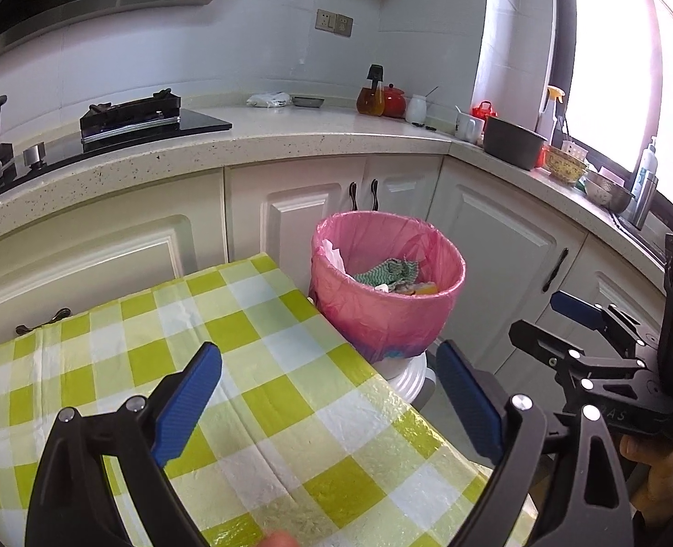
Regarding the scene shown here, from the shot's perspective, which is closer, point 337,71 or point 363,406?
point 363,406

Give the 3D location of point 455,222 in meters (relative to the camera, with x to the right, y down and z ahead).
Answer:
(0.342, -0.145, 0.750)

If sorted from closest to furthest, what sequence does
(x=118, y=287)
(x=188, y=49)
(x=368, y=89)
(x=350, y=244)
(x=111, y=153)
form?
(x=111, y=153) → (x=118, y=287) → (x=350, y=244) → (x=188, y=49) → (x=368, y=89)

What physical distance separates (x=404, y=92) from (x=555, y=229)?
2.546 feet

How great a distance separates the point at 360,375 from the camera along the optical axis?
0.311 meters

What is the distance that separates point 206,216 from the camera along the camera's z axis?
393mm

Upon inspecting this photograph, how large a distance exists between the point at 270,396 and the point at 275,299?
150 millimetres

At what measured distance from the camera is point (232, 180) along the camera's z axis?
15.25 inches

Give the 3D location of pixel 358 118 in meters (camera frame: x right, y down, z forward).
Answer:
(0.062, -0.414, 0.678)

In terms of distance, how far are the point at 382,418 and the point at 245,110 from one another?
29.42 inches

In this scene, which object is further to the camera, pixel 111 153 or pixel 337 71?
pixel 337 71

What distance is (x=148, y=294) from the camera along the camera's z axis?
1.153 ft

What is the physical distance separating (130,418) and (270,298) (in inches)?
13.05

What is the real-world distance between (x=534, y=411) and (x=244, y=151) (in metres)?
0.396

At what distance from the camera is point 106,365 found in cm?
24.4

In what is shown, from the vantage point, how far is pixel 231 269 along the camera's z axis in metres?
0.427

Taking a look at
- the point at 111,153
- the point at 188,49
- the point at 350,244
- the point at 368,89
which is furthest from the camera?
the point at 368,89

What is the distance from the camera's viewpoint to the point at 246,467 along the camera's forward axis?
20.6cm

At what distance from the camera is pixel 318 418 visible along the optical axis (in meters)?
0.262

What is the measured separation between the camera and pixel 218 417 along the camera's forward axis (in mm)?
240

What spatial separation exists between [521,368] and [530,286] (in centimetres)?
26.9

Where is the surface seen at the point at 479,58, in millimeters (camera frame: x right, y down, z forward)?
(484, -711, 649)

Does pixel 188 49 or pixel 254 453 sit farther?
pixel 188 49
